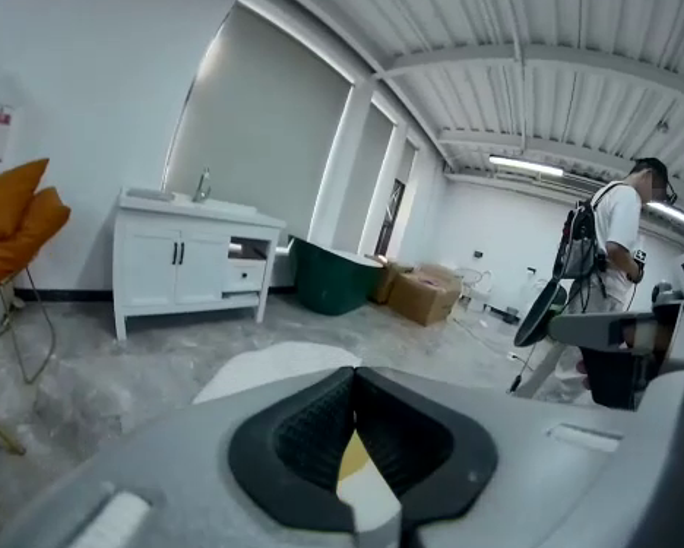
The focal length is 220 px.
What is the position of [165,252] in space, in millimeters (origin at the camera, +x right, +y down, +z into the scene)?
(-880, -105, 945)

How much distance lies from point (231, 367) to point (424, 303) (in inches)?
76.04

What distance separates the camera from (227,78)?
1162 millimetres

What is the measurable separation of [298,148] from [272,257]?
1093mm

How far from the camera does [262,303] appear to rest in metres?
1.488

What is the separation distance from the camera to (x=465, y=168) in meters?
3.631

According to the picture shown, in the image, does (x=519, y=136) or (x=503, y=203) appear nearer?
(x=519, y=136)

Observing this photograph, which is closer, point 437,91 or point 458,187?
point 437,91

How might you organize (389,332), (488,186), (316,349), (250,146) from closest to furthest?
(316,349) < (250,146) < (389,332) < (488,186)

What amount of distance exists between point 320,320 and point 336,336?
22.5 centimetres

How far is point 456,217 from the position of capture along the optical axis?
385.1 centimetres

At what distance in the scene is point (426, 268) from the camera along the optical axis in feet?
8.561

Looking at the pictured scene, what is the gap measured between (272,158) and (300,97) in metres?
0.615

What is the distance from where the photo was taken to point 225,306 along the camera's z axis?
1300 millimetres

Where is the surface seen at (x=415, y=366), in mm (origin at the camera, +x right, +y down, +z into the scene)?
(529, 673, 1488)

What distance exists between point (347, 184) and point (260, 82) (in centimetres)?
124.9

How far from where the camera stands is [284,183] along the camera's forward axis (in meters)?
1.847

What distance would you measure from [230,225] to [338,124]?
1.617 m

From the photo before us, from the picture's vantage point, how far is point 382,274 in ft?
7.927

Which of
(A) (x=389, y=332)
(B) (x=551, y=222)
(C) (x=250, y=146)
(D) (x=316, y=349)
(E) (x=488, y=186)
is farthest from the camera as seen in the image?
(E) (x=488, y=186)

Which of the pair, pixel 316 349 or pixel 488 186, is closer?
pixel 316 349

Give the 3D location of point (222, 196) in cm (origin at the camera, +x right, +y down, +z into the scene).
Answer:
(-90.7, -58.2, 151.9)

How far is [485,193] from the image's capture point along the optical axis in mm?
3483
